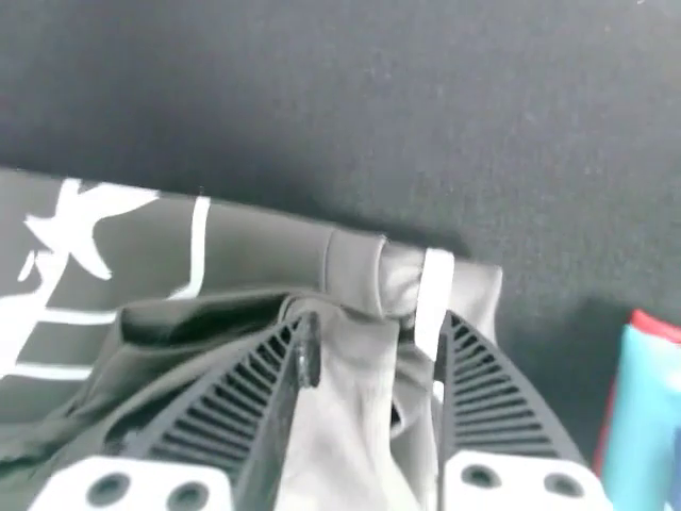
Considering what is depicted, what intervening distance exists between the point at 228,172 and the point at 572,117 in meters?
0.147

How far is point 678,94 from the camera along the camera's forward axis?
0.682 ft

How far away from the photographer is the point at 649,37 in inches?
8.26

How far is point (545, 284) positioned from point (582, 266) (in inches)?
0.68

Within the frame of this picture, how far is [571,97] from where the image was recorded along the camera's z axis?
20.6 centimetres

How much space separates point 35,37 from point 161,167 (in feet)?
0.257

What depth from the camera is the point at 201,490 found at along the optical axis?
6.5 cm

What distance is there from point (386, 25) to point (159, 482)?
0.196 m

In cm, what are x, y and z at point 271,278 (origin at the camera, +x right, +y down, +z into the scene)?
(-2.0, 1.0, 15.6)

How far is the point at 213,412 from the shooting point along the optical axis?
79mm

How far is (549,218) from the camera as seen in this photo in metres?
0.202

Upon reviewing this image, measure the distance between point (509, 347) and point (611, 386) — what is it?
0.045 meters

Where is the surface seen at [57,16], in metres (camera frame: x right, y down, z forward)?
(-0.117, -0.098, 0.205)

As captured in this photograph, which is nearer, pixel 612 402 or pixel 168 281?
pixel 168 281

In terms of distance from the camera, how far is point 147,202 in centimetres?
15.4

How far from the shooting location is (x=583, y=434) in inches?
7.72

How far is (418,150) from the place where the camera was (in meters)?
0.203

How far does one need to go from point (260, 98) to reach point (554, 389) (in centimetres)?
17.0

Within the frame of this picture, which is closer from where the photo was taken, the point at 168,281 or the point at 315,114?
the point at 168,281

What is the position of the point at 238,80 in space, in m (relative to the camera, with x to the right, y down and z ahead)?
(-0.040, -0.071, 0.204)
